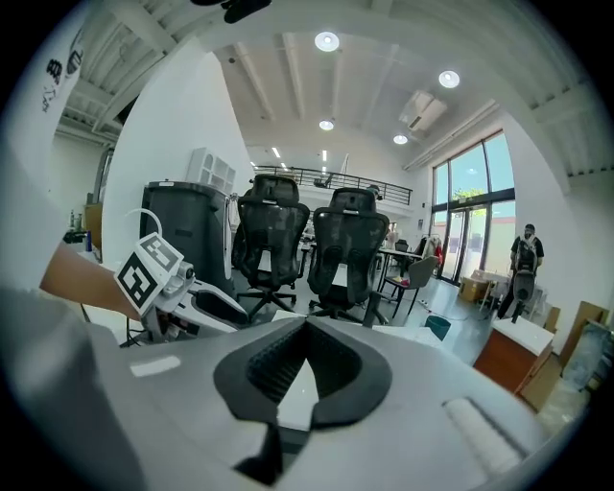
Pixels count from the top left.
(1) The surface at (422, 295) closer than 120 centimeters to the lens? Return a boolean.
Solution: false
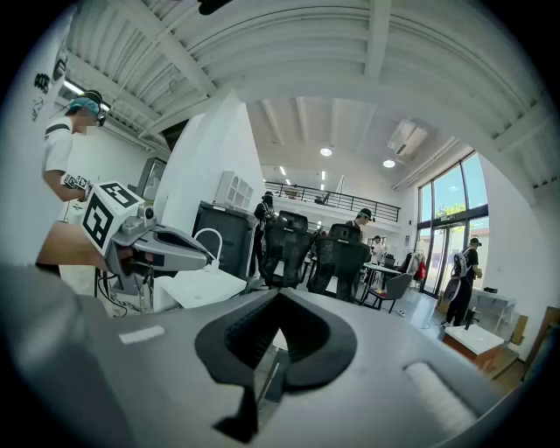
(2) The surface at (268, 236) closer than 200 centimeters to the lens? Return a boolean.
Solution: true
